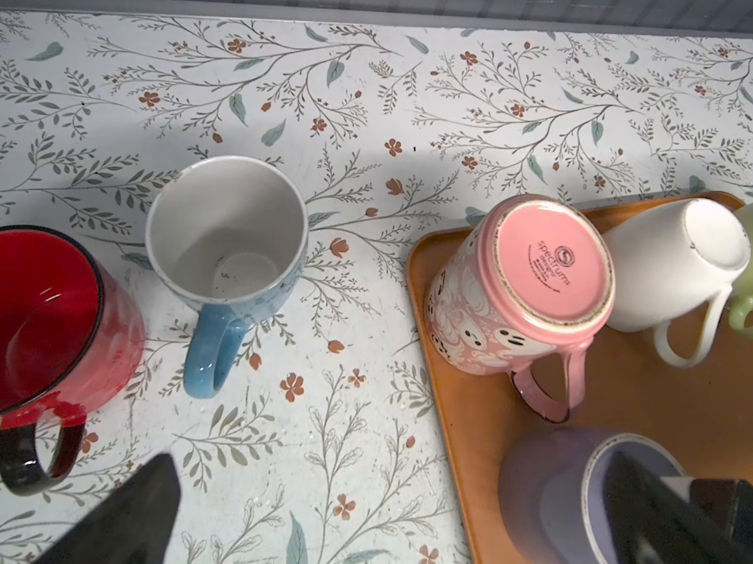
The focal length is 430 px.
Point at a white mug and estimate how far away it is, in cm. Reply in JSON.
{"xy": [680, 249], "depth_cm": 28.9}
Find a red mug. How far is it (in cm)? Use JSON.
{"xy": [14, 326], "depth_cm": 26.7}
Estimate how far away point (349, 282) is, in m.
0.34
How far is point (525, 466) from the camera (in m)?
0.28
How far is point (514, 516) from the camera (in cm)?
27.4
